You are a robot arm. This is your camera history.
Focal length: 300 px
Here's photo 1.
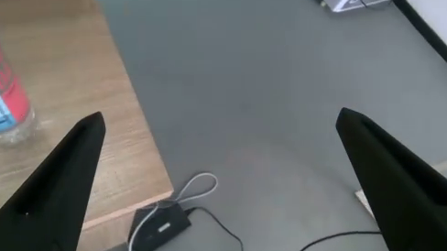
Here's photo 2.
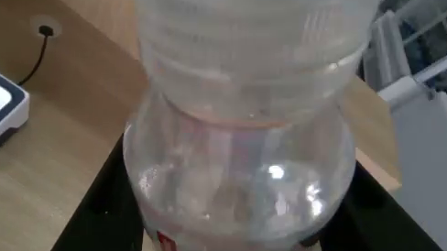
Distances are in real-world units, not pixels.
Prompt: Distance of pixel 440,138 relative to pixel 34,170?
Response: 244.8cm

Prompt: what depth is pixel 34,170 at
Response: 38.8cm

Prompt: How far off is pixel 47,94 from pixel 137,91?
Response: 15.2cm

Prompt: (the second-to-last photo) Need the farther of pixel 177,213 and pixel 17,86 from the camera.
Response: Pixel 177,213

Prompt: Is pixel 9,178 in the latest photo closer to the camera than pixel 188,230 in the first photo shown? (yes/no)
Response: Yes

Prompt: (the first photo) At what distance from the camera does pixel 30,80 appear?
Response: 32.8cm

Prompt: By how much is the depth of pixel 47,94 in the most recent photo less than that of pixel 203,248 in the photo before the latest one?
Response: 59.7cm

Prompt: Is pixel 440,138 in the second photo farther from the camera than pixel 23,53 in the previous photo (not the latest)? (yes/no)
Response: Yes

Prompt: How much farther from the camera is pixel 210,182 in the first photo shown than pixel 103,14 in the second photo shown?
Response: 61.4cm

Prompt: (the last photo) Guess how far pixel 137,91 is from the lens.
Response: 54.2cm

